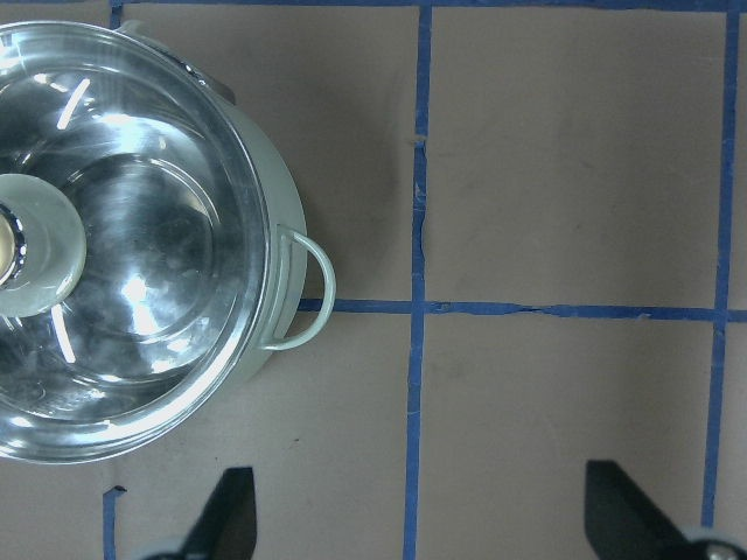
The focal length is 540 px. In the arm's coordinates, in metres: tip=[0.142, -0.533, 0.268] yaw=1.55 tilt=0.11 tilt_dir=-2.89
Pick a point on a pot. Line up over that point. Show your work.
Pot: at (154, 242)
Going straight down, the gripper lands at: (403, 359)
Offset right in the picture ≈ -0.170 m
Offset up in the picture ≈ 0.090 m
Picture right, in the arm's axes = (cos(yaw), sin(yaw)) = (cos(1.55), sin(1.55)) = (0.021, 1.000)
Picture up, in the arm's axes = (-sin(yaw), cos(yaw)) = (-1.000, 0.021)
Move = offset right × picture right + offset up × picture up = -0.170 × (0.021, 1.000) + 0.090 × (-1.000, 0.021) = (-0.094, -0.168) m
New position = tip + move = (0.142, -0.533) + (-0.094, -0.168) = (0.048, -0.701) m
Length of the move = √((-0.094)² + (-0.168)²) = 0.193 m
Lined up before moving (within 0.02 m)? 0.193 ≥ 0.02, so no
